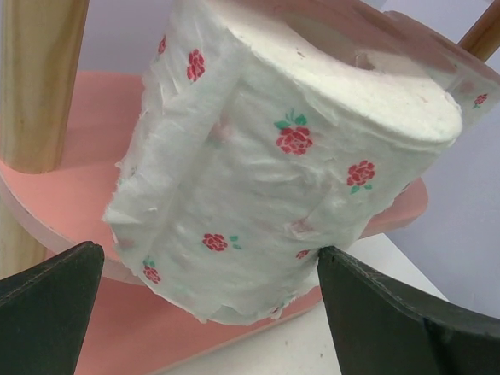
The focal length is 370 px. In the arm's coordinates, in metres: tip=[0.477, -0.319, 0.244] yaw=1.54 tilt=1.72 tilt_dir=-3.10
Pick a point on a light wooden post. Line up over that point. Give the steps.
Light wooden post: at (43, 23)
Spot straight below the gripper: (208, 251)
Offset right in the picture ≈ -0.085 m
Offset up in the picture ≈ 0.043 m
Picture right, in the arm's axes = (cos(yaw), sin(yaw)) = (cos(1.54), sin(1.54)) = (0.031, 1.000)
Picture up, in the arm's axes = (-sin(yaw), cos(yaw)) = (-1.000, 0.031)
Move = offset right × picture right + offset up × picture up = -0.085 × (0.031, 1.000) + 0.043 × (-1.000, 0.031) = (-0.046, -0.084) m
New position = tip + move = (0.477, -0.319) + (-0.046, -0.084) = (0.431, -0.403) m
Distance to move = √((-0.046)² + (-0.084)²) = 0.096 m
Lined up to begin with (within 0.02 m)? 0.096 ≥ 0.02, so no
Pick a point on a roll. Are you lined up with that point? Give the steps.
Roll: at (296, 121)
Spot straight below the gripper: (208, 251)
Offset right in the picture ≈ -0.004 m
Offset up in the picture ≈ -0.013 m, after correcting for the viewing angle (in raw pixels, the point is above the landing spot)
Picture right, in the arm's axes = (cos(yaw), sin(yaw)) = (cos(1.54), sin(1.54)) = (0.031, 1.000)
Picture up, in the arm's axes = (-sin(yaw), cos(yaw)) = (-1.000, 0.031)
Move = offset right × picture right + offset up × picture up = -0.004 × (0.031, 1.000) + (-0.013) × (-1.000, 0.031) = (0.013, -0.004) m
New position = tip + move = (0.477, -0.319) + (0.013, -0.004) = (0.490, -0.323) m
Distance to move = √(0.013² + (-0.004)²) = 0.014 m
Lined up (within 0.02 m)? 0.014 < 0.02, so yes
